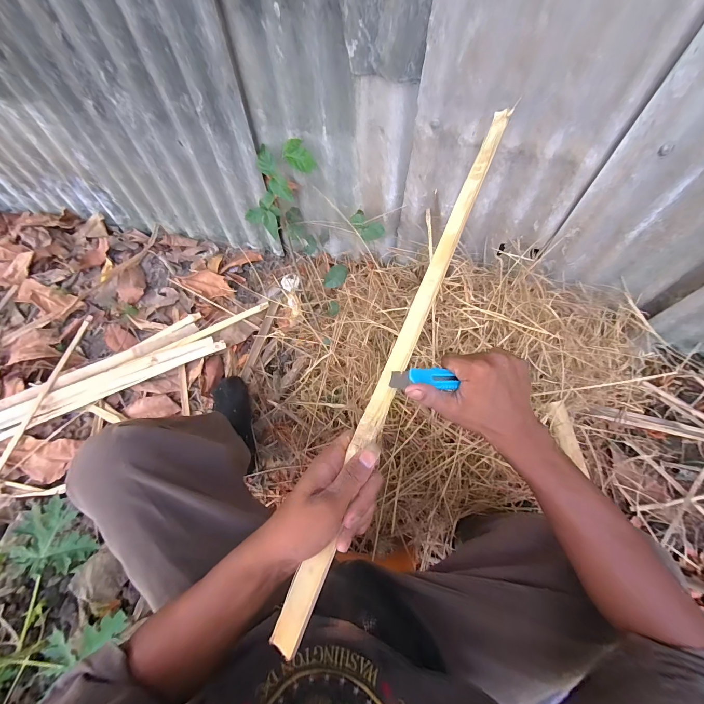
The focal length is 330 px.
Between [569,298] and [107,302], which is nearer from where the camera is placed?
[569,298]

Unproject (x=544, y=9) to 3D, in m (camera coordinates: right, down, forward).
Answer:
(0.279, -0.497, 0.476)

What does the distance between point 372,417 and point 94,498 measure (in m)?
0.333

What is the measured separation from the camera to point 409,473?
0.690 m

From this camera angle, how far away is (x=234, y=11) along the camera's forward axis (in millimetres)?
580

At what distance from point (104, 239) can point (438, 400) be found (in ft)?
4.227

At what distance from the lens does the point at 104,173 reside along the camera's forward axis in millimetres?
951

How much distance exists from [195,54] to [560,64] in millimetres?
642

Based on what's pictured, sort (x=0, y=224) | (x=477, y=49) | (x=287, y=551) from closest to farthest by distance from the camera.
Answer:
1. (x=287, y=551)
2. (x=477, y=49)
3. (x=0, y=224)

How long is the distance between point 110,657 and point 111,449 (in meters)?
0.193

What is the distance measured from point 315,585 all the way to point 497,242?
81.4 centimetres

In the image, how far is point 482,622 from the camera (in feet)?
1.370

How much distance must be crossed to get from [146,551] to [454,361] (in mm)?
416

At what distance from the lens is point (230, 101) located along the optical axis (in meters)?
0.673

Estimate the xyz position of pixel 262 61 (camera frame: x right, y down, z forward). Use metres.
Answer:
(-0.173, -0.566, 0.639)

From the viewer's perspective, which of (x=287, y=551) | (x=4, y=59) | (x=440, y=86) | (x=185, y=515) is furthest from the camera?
(x=4, y=59)

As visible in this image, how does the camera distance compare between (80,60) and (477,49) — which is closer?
(477,49)

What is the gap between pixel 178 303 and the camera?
97.7cm

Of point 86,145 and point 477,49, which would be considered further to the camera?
point 86,145

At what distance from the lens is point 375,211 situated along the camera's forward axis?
86.7 centimetres

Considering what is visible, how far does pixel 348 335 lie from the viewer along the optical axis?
818 mm

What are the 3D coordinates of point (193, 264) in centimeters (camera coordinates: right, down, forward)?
(-48.7, -27.0, 100.8)

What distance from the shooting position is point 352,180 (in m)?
0.829
